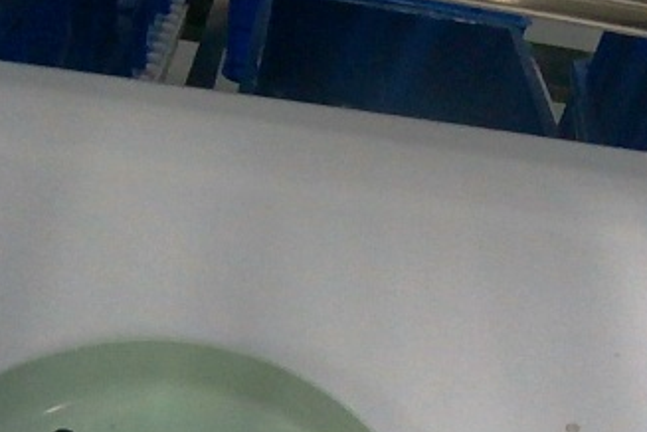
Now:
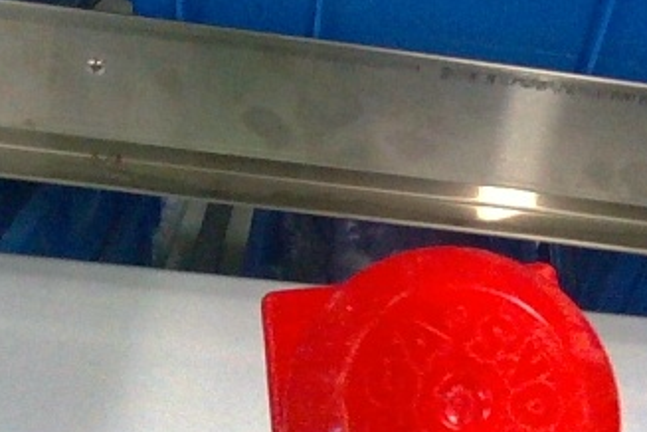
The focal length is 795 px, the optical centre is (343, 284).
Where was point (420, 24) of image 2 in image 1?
out of view
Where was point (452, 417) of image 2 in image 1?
moved
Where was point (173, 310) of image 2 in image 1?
[162, 127]
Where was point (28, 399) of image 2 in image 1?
out of view
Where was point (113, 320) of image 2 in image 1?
[84, 134]
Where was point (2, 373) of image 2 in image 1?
out of view
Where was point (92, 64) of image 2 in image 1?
out of view
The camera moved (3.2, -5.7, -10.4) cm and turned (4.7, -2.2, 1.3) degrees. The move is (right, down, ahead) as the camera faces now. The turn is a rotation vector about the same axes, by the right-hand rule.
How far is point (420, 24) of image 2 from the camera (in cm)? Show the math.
Same point in image 1: out of view, so can't triangulate
Depth by eye ≈ 37.6 cm
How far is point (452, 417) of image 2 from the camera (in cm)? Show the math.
Same point in image 1: it moved, so can't triangulate
Depth by eye ≈ 6.5 cm
